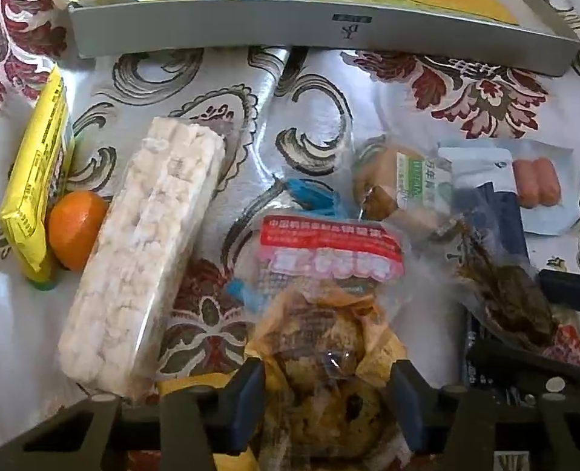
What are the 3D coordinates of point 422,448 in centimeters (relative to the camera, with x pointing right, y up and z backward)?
(3.0, -4.9, -9.1)

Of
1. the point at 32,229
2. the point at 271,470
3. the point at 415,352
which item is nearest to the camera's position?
the point at 271,470

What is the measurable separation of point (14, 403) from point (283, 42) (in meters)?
0.24

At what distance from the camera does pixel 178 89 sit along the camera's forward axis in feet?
0.89

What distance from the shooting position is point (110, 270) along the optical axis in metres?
0.17

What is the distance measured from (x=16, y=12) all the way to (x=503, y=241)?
330mm

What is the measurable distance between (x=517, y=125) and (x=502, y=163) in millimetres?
36

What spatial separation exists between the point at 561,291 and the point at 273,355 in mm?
131

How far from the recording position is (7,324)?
0.17 meters

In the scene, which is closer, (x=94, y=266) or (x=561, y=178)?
(x=94, y=266)

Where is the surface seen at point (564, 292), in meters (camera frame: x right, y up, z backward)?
(0.122, -0.024, -0.172)

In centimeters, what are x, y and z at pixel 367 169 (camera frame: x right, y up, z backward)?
(3.8, 3.3, -22.0)

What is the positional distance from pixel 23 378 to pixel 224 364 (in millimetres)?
88

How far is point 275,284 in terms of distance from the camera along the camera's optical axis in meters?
0.16

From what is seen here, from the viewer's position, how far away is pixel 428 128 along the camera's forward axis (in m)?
0.26

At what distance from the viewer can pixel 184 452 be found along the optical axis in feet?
0.24

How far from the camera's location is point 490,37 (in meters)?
0.25

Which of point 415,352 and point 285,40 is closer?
point 415,352

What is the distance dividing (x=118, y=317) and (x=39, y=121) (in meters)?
0.10

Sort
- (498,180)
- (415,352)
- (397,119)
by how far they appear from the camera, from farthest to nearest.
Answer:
(397,119), (498,180), (415,352)

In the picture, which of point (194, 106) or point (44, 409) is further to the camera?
point (194, 106)

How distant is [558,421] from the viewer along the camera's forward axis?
74mm

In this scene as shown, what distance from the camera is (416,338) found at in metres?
0.20
